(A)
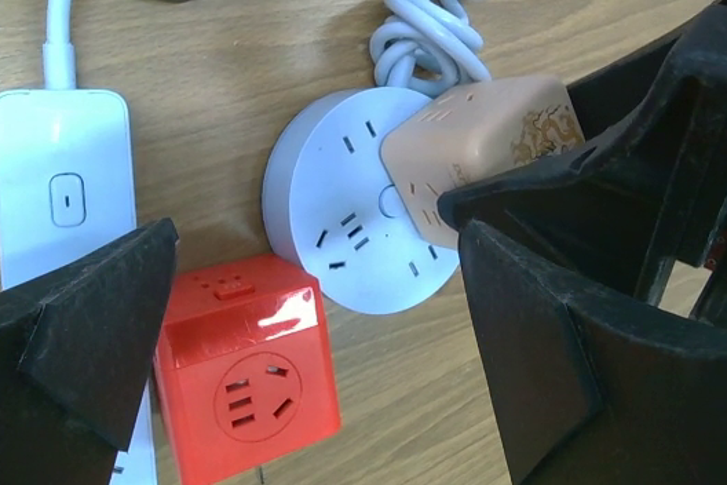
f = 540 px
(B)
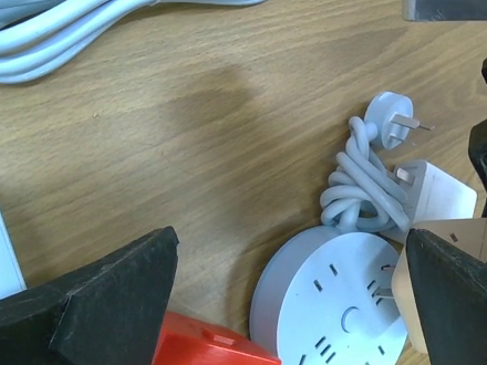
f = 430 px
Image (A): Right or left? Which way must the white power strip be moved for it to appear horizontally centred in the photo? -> right
